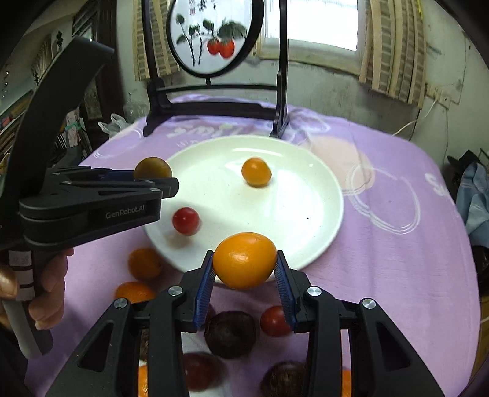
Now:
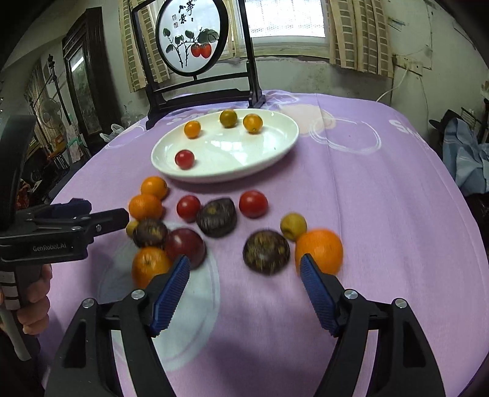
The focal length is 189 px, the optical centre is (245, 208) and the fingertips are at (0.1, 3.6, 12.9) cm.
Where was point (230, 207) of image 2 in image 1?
[249, 324]
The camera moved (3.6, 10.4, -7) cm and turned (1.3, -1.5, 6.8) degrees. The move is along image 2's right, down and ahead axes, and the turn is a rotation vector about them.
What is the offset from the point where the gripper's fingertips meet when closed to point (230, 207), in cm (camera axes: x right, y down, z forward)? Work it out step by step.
Same point in image 1: (249, 324)
Lens distortion: too large to triangulate
Estimated depth: about 19.9 cm
Right of the camera = (x - centre x) * depth / focal length = (230 - 245) * 19.9 / 189 = -1.6 cm
Down from the camera = (y - centre y) * depth / focal length = (207 - 208) * 19.9 / 189 = -0.1 cm
Offset = (right, down, depth) - fingertips = (-1.6, -0.1, 19.9) - (0.1, 3.6, 12.9) = (-1.7, -3.7, 7.0) cm
Between the fingers? no
